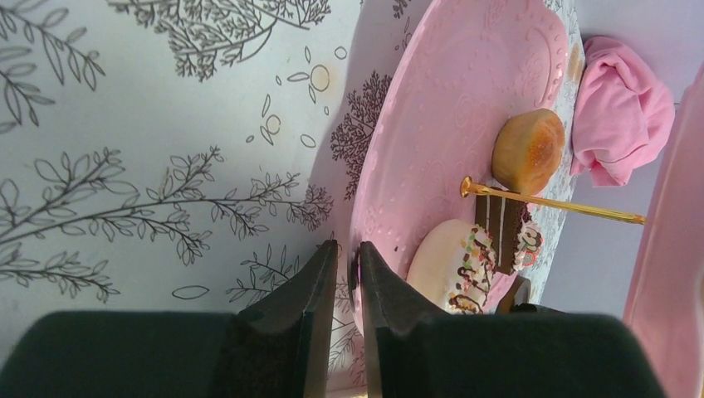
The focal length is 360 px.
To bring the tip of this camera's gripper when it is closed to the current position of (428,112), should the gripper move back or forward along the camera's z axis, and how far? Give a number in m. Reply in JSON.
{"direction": "forward", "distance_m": 0.031}

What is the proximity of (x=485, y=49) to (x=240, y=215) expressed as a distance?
0.556 feet

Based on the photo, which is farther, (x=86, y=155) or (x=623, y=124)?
(x=623, y=124)

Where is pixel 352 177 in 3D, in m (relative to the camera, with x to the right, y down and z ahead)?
(-0.001, -0.011, 0.152)

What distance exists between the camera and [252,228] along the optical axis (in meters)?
0.120

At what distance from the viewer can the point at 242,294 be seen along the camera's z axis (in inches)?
4.83

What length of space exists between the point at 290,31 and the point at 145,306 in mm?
92

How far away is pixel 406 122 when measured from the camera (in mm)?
170

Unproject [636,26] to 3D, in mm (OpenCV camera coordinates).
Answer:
(314, -197, 393)

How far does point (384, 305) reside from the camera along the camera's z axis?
0.263ft

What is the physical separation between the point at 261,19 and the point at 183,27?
0.024 meters

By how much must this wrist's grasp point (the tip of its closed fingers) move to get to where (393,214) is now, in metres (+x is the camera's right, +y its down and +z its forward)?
(0.022, -0.013, 0.029)

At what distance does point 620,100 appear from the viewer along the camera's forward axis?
43.2 centimetres

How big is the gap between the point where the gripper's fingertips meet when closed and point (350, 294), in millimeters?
29

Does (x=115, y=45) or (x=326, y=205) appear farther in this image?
(x=326, y=205)

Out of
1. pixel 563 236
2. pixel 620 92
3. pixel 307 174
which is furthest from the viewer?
pixel 563 236

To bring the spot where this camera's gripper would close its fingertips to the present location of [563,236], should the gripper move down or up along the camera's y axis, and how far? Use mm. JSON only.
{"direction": "down", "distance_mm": 43}

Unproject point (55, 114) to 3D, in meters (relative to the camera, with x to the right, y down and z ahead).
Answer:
(-0.063, -0.019, 0.074)

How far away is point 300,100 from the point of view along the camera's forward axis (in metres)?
0.122

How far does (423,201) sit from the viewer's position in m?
0.196

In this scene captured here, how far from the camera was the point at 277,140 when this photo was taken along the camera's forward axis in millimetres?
119

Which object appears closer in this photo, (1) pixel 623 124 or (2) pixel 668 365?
(2) pixel 668 365

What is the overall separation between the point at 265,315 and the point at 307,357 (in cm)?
1.3

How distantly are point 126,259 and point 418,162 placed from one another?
135 mm

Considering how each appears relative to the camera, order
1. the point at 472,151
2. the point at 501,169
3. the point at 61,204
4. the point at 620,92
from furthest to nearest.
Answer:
1. the point at 620,92
2. the point at 501,169
3. the point at 472,151
4. the point at 61,204

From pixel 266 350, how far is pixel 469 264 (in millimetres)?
171

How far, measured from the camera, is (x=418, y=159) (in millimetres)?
183
